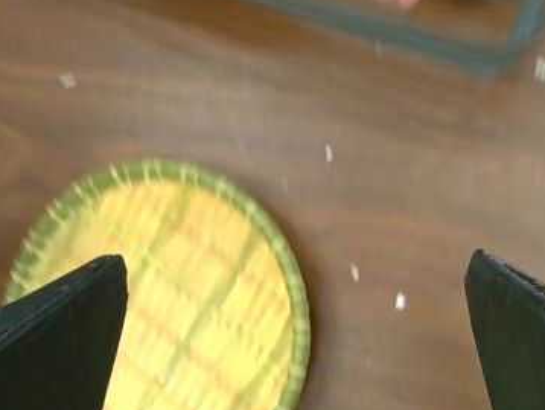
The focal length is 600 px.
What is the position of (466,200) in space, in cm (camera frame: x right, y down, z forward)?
(9.9, -0.2, 30.0)

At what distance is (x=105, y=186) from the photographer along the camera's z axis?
0.337 metres

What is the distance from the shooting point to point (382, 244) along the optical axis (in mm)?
311

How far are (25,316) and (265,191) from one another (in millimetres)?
232

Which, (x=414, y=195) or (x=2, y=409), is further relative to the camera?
(x=414, y=195)

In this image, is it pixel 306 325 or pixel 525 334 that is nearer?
pixel 525 334

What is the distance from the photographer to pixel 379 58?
0.320 m

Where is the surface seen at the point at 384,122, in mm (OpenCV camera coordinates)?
(60, -44, 316)

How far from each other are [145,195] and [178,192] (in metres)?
0.020

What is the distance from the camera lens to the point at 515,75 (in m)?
0.299

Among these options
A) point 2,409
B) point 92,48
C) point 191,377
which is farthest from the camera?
point 92,48

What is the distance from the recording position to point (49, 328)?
0.351 ft

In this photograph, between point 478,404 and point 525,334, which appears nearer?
point 525,334

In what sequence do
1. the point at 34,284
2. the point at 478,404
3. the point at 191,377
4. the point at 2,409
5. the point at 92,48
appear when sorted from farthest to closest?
1. the point at 92,48
2. the point at 34,284
3. the point at 191,377
4. the point at 478,404
5. the point at 2,409

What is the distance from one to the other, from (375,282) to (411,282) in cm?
1.9

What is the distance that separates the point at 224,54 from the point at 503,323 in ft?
0.860

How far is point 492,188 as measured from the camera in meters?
0.297

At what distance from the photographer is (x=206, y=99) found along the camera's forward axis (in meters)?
0.347

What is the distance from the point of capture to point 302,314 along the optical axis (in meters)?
0.296

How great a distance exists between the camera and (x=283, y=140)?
0.331 m

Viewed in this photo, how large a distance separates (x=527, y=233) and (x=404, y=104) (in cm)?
9.1

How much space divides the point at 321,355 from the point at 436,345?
0.059 m

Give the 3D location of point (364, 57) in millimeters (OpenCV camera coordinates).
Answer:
(50, -80, 323)
